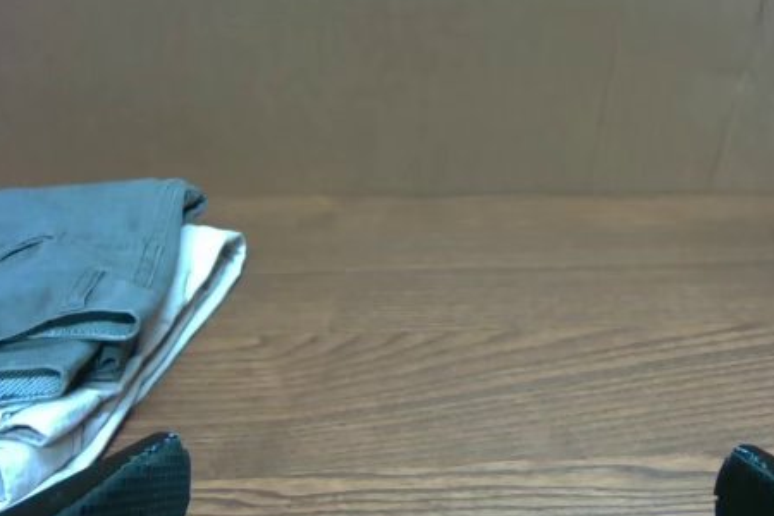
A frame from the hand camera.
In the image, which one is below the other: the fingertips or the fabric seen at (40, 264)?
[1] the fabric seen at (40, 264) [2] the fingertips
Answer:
[2]
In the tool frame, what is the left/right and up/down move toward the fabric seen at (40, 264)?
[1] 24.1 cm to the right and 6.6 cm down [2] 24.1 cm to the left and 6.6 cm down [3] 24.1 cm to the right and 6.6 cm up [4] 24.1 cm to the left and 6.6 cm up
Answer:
[2]
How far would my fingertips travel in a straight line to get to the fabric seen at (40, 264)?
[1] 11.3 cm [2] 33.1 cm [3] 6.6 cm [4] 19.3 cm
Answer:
[2]
